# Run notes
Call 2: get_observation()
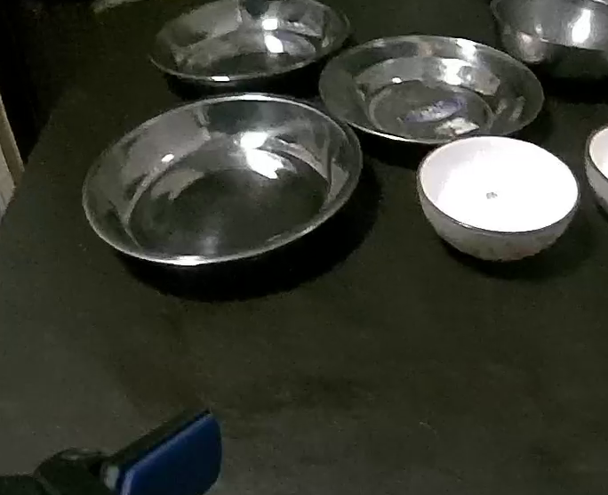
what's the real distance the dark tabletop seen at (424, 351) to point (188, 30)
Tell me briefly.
approx 38 cm
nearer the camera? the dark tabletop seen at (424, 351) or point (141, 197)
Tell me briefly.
Pretty sure it's the dark tabletop seen at (424, 351).
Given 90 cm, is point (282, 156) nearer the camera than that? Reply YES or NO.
YES
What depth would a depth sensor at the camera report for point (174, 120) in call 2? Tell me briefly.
44 cm or so.
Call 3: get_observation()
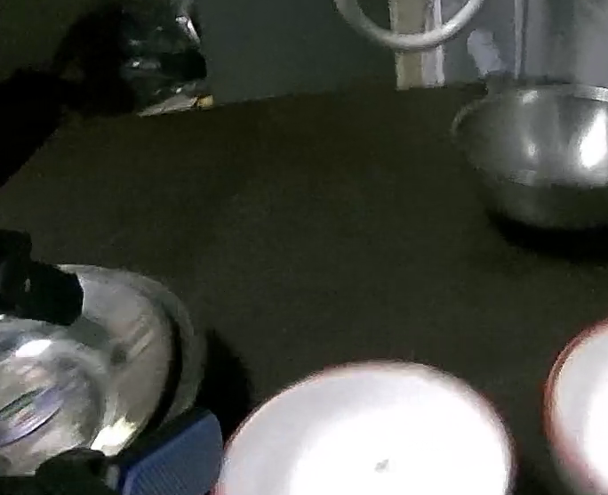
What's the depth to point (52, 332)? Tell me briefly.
Estimated at 31 cm.
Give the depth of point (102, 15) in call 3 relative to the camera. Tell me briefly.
Point (102, 15) in call 3 sits about 179 cm away.
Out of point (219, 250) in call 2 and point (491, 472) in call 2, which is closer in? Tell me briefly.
Point (491, 472) in call 2, I think.
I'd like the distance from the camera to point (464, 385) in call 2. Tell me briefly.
30 cm.
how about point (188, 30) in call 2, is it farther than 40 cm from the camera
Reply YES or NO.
YES
